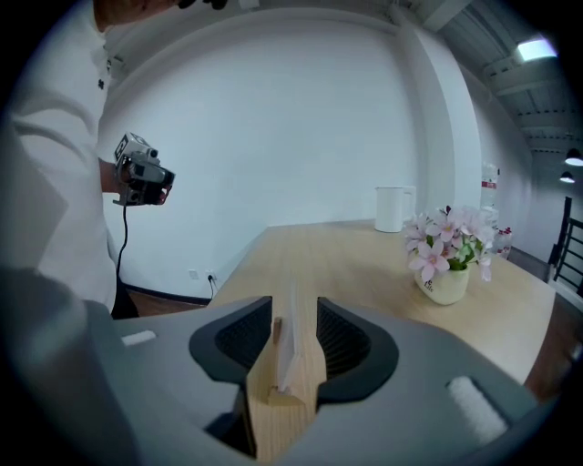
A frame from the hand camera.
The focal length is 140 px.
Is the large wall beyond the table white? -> Yes, it is.
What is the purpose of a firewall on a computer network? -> A firewall monitors network traffic and blocks connections that are not permitted by its rules.
From where the camera is, is pixel (212,290) the more distant one compared to pixel (227,228)? (Y/N) -> Y
Estimate depth: the spot at (290,339). -> 7.3 in
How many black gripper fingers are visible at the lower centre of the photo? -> Two
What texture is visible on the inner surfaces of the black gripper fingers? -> Parallel ridges
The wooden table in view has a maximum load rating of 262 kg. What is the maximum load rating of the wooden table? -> The maximum load rating of the wooden table is 262 kg.
